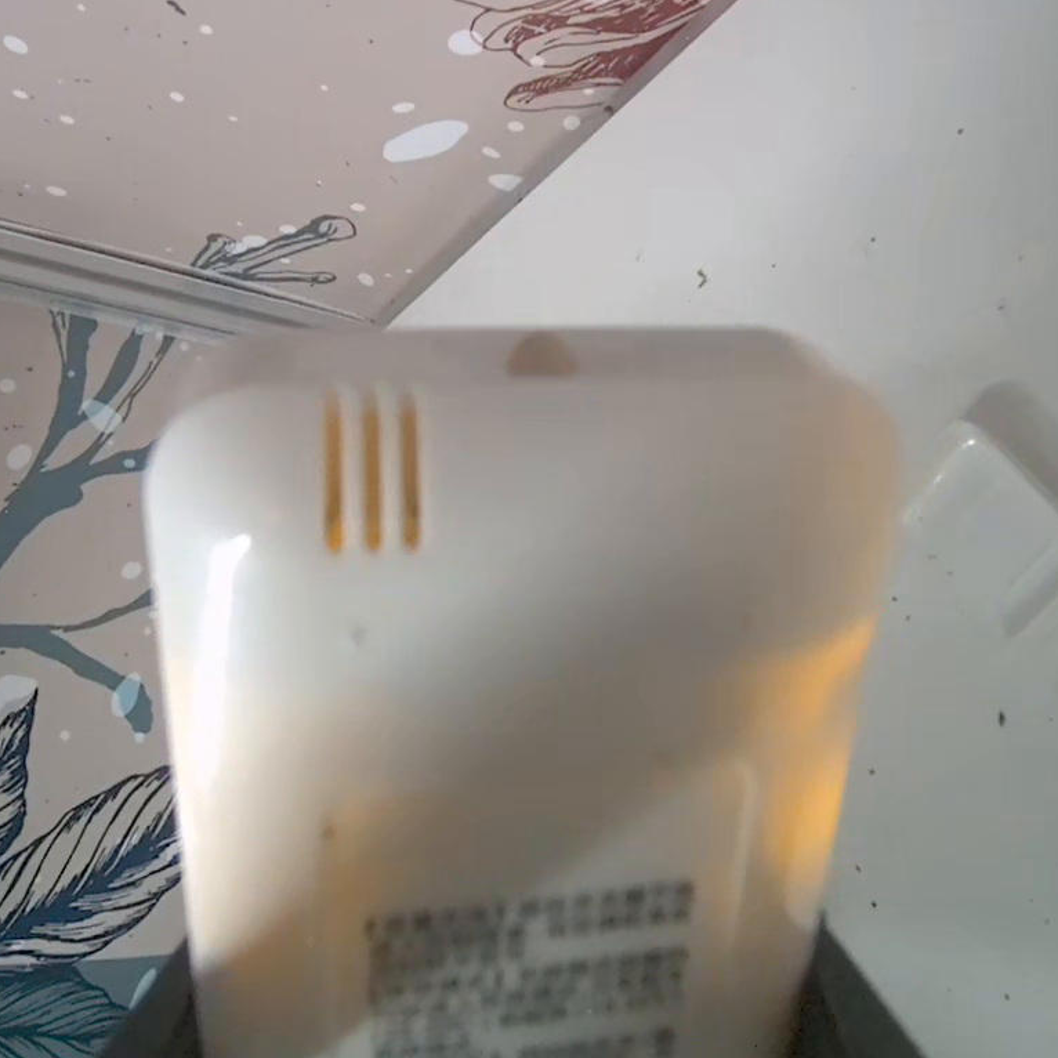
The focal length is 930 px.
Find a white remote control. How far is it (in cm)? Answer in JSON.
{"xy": [524, 626], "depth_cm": 6.2}
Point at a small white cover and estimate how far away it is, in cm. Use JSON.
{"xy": [1000, 529], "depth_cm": 25.0}
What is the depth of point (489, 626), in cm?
6.2
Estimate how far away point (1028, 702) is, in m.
0.239
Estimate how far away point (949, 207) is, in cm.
28.5
